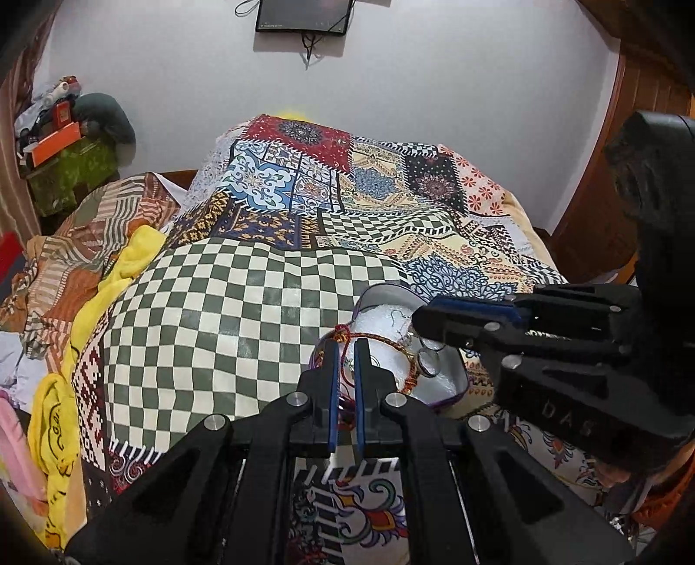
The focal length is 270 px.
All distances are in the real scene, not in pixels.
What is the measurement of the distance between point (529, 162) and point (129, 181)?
84.43 inches

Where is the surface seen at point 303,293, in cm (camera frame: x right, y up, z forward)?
(-3.5, -1.0, 20.6)

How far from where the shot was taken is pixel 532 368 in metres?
0.07

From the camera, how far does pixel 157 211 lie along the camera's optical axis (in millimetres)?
630

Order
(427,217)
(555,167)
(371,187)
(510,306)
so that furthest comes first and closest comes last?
(555,167) > (371,187) > (427,217) > (510,306)

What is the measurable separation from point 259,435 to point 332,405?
0.084 feet

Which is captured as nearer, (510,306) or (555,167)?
(510,306)

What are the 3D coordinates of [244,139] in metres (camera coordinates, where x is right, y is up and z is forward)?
(-0.198, 0.269, 0.434)

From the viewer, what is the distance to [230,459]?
0.06 metres

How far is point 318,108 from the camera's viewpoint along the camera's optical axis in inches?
43.27

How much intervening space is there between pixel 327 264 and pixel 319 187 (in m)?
0.27

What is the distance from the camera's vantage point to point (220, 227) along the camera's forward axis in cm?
27.5

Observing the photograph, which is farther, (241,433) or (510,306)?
(510,306)

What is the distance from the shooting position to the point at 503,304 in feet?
0.39

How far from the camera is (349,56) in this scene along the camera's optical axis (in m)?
0.91

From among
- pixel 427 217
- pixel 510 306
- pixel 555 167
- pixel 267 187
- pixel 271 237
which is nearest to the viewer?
pixel 510 306

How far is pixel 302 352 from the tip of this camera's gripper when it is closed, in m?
0.06

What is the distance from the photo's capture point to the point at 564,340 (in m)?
0.07

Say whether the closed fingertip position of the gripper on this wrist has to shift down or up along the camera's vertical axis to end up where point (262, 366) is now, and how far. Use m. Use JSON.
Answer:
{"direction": "down", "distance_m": 0.023}

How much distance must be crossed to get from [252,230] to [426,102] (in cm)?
130.4

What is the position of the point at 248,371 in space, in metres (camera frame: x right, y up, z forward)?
(-0.065, -0.060, 0.159)

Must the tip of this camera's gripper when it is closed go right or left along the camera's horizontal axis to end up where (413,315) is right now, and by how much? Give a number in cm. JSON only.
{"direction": "right", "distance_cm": 3.5}

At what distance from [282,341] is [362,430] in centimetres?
12.3

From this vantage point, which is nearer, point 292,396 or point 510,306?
point 292,396

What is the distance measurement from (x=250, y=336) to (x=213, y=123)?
134.5 cm

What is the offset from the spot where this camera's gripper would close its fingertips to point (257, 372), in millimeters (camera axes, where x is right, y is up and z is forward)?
(-60, -26, 31)

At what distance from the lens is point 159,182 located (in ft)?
2.08
